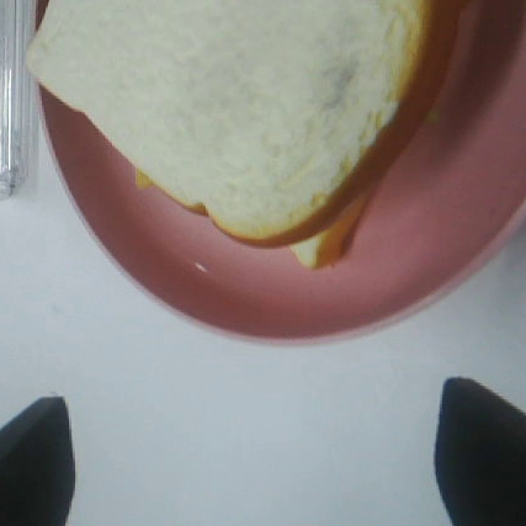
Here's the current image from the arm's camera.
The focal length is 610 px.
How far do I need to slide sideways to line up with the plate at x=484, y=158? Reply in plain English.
7.4 centimeters right, roughly.
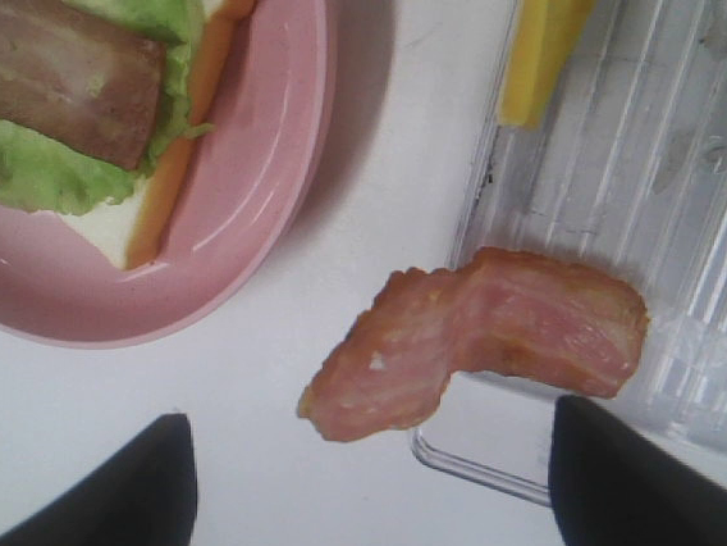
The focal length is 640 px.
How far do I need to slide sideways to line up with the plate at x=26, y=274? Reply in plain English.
12.6 centimeters left, roughly.
